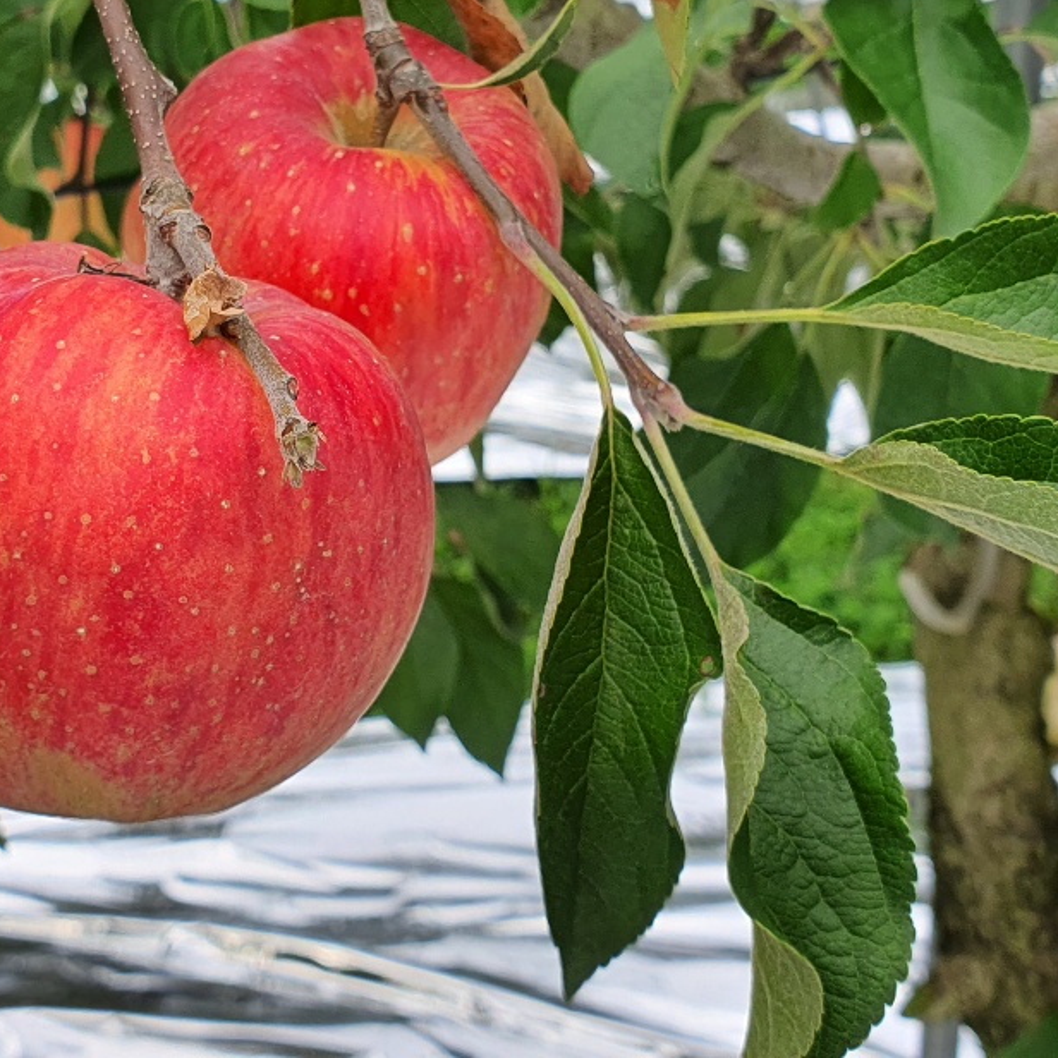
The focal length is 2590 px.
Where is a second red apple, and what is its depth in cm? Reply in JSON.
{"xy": [373, 210], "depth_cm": 43.7}
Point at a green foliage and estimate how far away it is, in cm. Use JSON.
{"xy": [617, 706], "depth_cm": 40.2}
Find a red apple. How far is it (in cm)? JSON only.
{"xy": [117, 540], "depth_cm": 37.2}
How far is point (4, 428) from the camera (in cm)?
37.7
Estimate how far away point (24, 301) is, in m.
0.39
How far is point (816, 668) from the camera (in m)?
0.40
